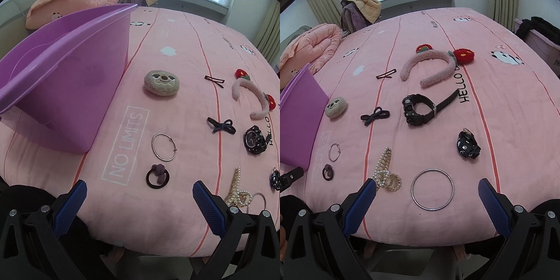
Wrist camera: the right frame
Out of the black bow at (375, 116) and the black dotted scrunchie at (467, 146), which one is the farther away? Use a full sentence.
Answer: Of the black bow at (375, 116) and the black dotted scrunchie at (467, 146), the one with the larger depth is the black bow.
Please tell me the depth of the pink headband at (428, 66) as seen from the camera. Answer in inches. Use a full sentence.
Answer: Relative to the camera, the pink headband at (428, 66) sits at a depth of 14 in.
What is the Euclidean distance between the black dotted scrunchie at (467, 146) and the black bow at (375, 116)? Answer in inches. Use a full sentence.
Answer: The black dotted scrunchie at (467, 146) and the black bow at (375, 116) sit about 8 in from each other.
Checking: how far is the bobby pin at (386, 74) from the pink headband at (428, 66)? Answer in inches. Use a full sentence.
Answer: The real-world distance between the bobby pin at (386, 74) and the pink headband at (428, 66) is approximately 6 in.
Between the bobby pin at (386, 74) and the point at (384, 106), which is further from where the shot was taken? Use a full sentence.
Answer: Of the point at (384, 106) and the bobby pin at (386, 74), the one with the larger depth is the bobby pin at (386, 74).
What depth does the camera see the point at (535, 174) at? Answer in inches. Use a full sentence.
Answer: Looking through the camera, the point at (535, 174) is about 7 in away.
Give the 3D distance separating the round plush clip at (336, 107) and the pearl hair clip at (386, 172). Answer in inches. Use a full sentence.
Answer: The round plush clip at (336, 107) and the pearl hair clip at (386, 172) are 10 in apart.
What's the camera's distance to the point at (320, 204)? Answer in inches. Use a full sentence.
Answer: Seen from the camera, the point at (320, 204) lies at a depth of 9 in.
